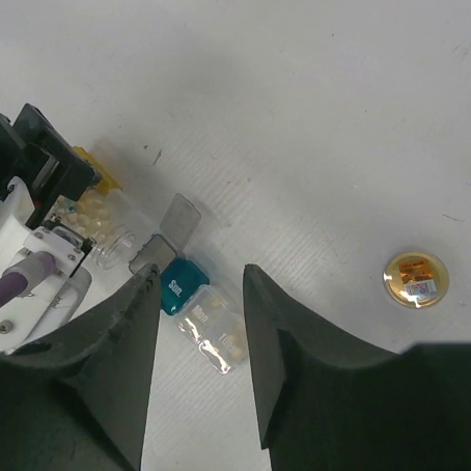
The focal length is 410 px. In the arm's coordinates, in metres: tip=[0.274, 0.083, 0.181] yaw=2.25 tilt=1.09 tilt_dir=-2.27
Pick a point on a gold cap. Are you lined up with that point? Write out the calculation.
Gold cap: at (416, 279)
Where the gripper would land if lowered vertically: (279, 284)
Error right in the image ≈ 0.092 m
Error up in the image ≈ 0.002 m
Image right, in the arm's axes = (cos(yaw), sin(yaw)) = (cos(2.25), sin(2.25)) = (-0.628, 0.778)
Image up, in the arm's axes = (-sin(yaw), cos(yaw)) = (-0.778, -0.628)
Move = error right × image right + error up × image up = 0.092 × (-0.628, 0.778) + 0.002 × (-0.778, -0.628) = (-0.059, 0.070) m
Goal = tip + move = (0.274, 0.083) + (-0.059, 0.070) = (0.215, 0.153) m
Distance to move = √((-0.059)² + 0.070²) = 0.092 m
Lined up (within 0.02 m)? 0.092 ≥ 0.02, so no
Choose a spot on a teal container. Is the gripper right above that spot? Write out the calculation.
Teal container: at (185, 283)
Where the gripper would land if lowered vertically: (279, 284)
Error right in the image ≈ -0.067 m
Error up in the image ≈ 0.001 m
Image right, in the arm's axes = (cos(yaw), sin(yaw)) = (cos(2.25), sin(2.25)) = (-0.628, 0.778)
Image up, in the arm's axes = (-sin(yaw), cos(yaw)) = (-0.778, -0.628)
Move = error right × image right + error up × image up = -0.067 × (-0.628, 0.778) + 0.001 × (-0.778, -0.628) = (0.041, -0.053) m
Goal = tip + move = (0.274, 0.083) + (0.041, -0.053) = (0.315, 0.030) m
Distance to move = √(0.041² + (-0.053)²) = 0.067 m
Lined up (within 0.02 m)? 0.067 ≥ 0.02, so no
